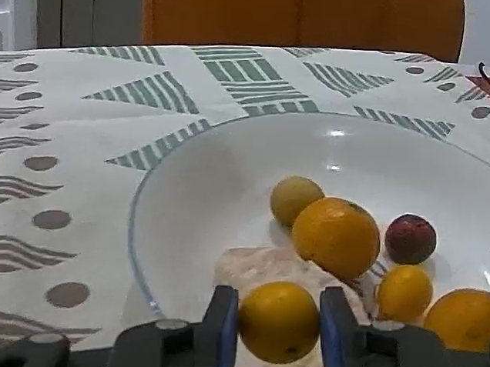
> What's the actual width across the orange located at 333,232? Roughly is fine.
4 centimeters.
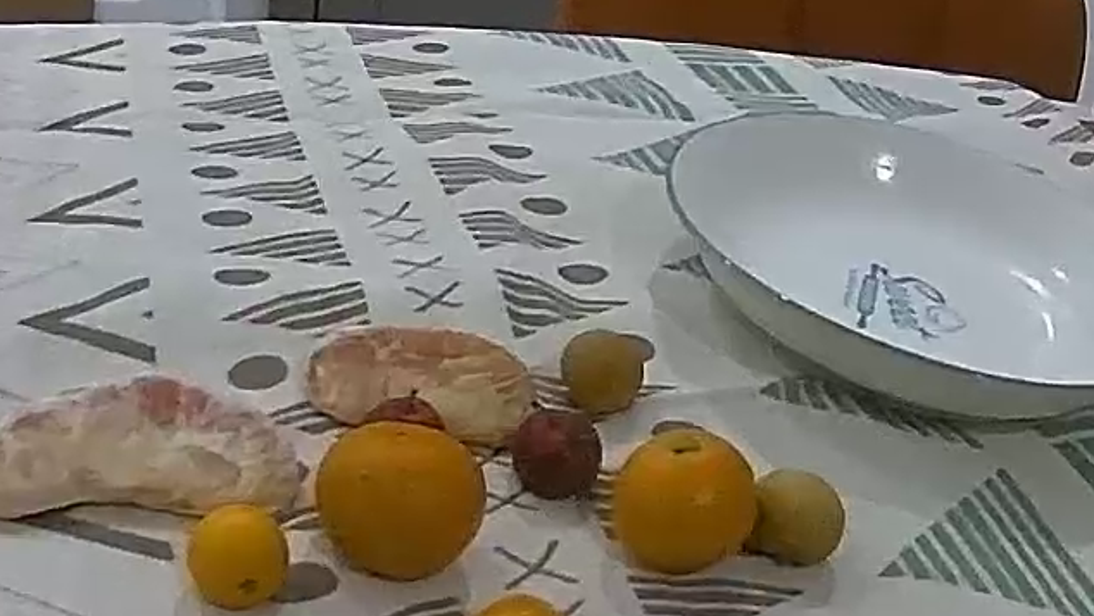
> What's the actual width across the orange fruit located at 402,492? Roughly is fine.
4 centimeters.
